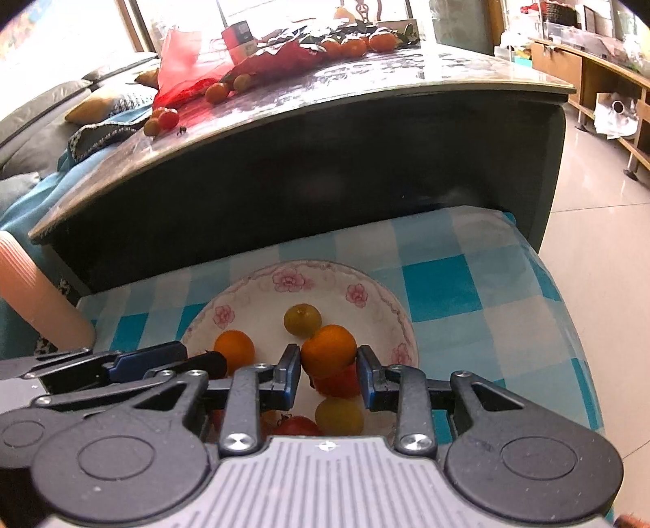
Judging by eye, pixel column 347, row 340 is 13.9 cm from the camera.
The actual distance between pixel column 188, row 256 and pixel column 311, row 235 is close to 14.3 cm.
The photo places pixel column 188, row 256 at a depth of 31.5 cm.
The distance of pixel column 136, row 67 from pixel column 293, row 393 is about 228.4 cm.
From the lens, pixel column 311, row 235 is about 29.5 cm away.
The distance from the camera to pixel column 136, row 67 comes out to 132.4 cm.
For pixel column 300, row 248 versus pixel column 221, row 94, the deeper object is pixel column 221, row 94.
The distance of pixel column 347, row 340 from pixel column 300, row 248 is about 16.7 cm.
